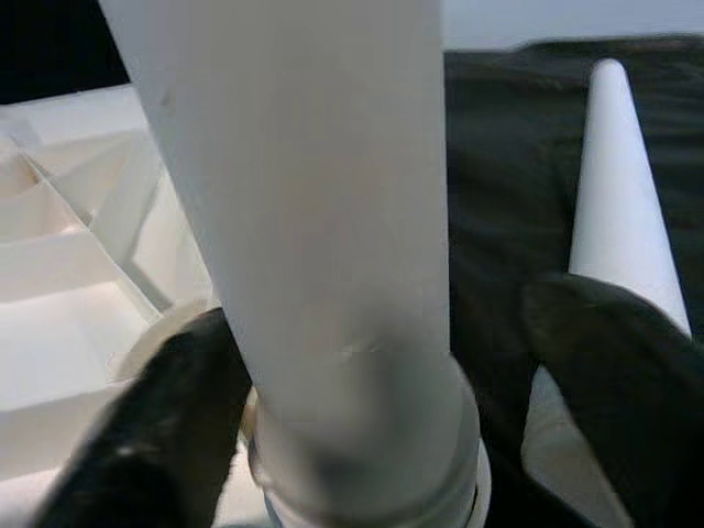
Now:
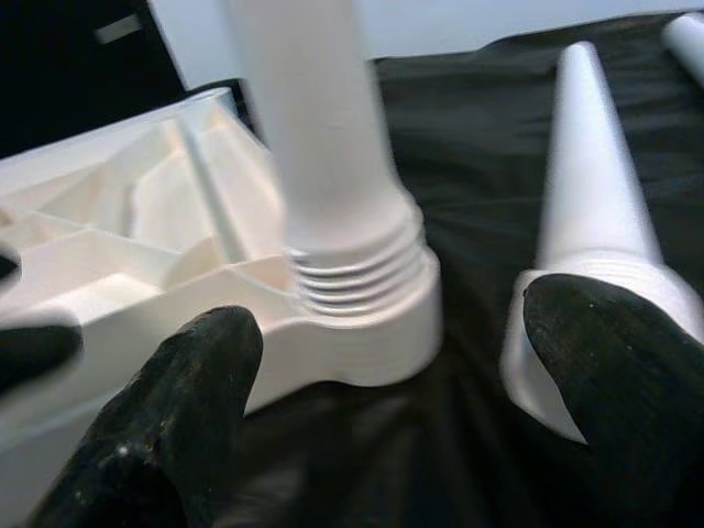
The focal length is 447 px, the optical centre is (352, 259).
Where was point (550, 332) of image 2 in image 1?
on the gripper
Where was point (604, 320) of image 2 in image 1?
on the gripper
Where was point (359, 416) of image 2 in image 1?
hidden
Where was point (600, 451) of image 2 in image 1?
on the gripper
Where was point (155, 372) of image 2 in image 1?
on the gripper
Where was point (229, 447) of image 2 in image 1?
on the gripper
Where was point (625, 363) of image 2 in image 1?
on the gripper
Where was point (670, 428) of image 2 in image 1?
on the gripper
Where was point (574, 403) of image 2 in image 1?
on the gripper
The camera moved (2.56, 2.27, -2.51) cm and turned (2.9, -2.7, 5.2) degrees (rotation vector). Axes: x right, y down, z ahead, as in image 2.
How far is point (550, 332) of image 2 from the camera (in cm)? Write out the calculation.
Match in image 1: it moves with the camera, so can't triangulate
Estimated depth ≈ 9.0 cm
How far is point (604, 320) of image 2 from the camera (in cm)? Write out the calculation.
Match in image 1: it moves with the camera, so can't triangulate
Estimated depth ≈ 7.3 cm
